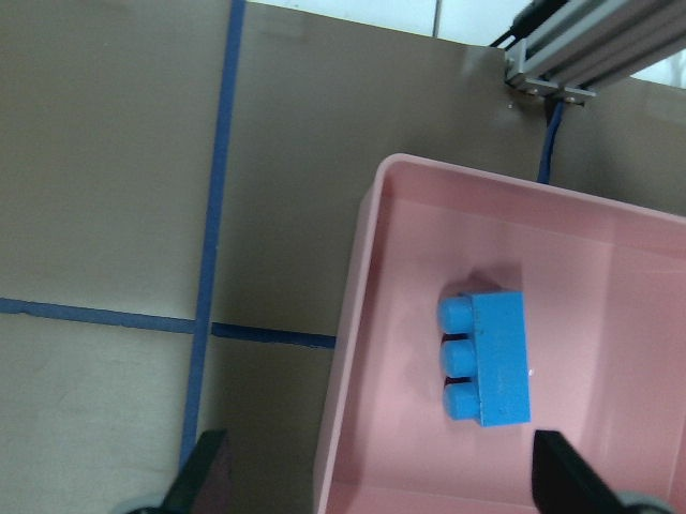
Q: Looking at this photo, what's the depth of the spot at (477,101) (cm)? Tell me briefly.
A: Somewhere near 38.1cm.
Q: Quick one: depth of the spot at (604,366) (cm)? Tell me briefly.
A: Maybe 41.6cm.
Q: Say the depth of the spot at (267,285). [cm] Tell me briefly.
A: Maybe 37.4cm.
Q: I want the one farther from the camera, the spot at (20,250) or the spot at (474,465). Answer in a sentence.
A: The spot at (474,465), it's more distant.
Q: Less than 20cm from the camera: is that where the spot at (526,358) is? Answer yes or no.
A: No.
Q: In this picture, how far from the camera is the spot at (412,211) (cm)? Answer in a sentence.
A: It's about 37.9cm away.
Q: Can you measure the spot at (412,211) to the spot at (604,366) (cm)? Tell me briefly.
A: Straight line: 21.0cm.
